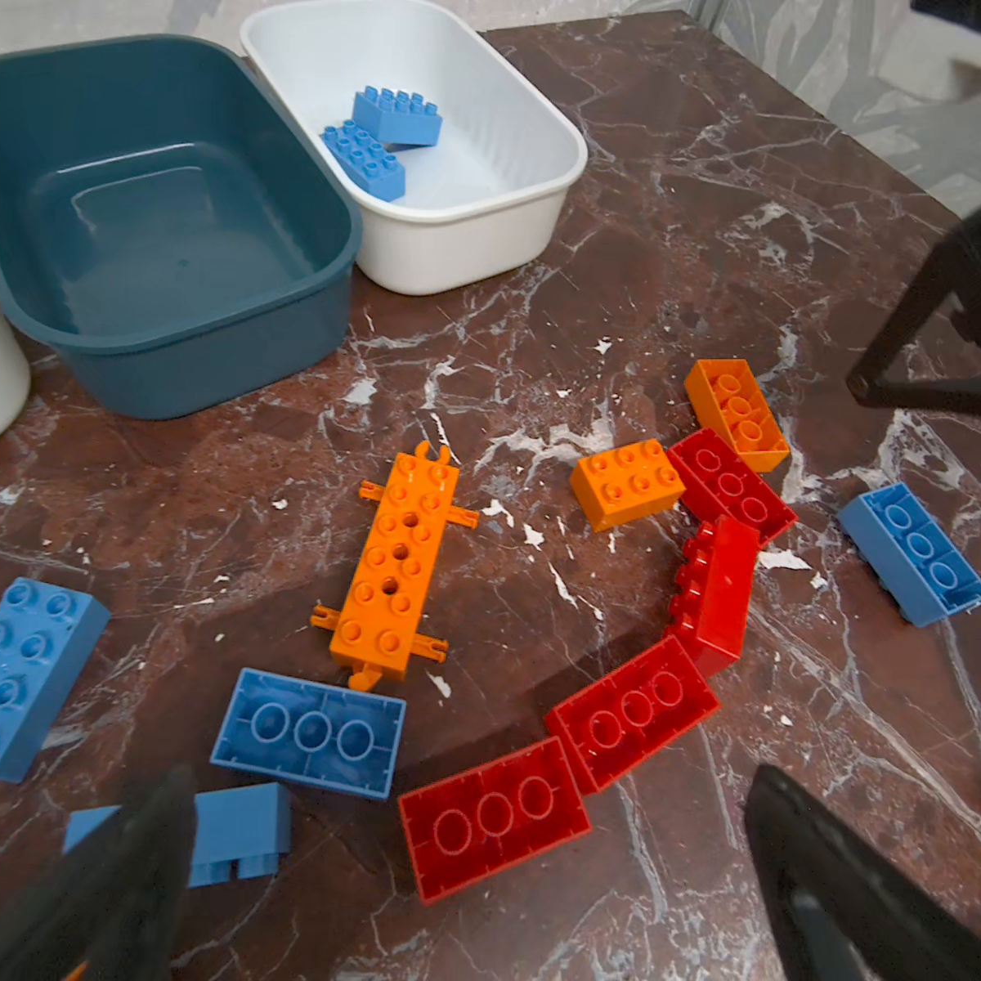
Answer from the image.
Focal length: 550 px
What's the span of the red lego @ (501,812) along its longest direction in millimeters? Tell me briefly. Around 63 millimeters, longest side.
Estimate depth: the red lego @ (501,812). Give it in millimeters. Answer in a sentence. It's about 199 millimeters away.
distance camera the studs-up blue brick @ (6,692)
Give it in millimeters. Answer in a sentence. I'd say 200 millimeters.
